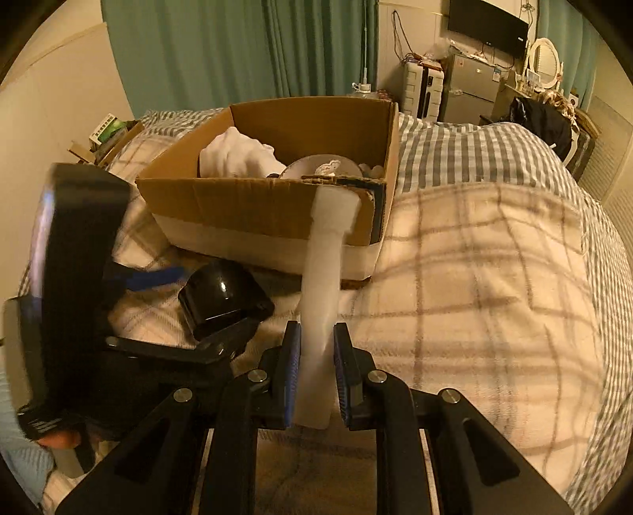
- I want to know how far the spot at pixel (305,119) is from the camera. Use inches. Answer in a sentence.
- From the lens, the spot at pixel (305,119) is about 10.4 in away.
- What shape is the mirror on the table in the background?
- The mirror is oval.
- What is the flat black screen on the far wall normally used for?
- Watching shows and videos
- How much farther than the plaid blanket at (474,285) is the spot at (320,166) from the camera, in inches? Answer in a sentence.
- Behind the plaid blanket at (474,285), at a greater camera distance, sits the spot at (320,166), by 2.5 in.
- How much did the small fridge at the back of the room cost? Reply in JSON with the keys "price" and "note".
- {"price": null, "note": "The photo can't show what the fridge cost."}
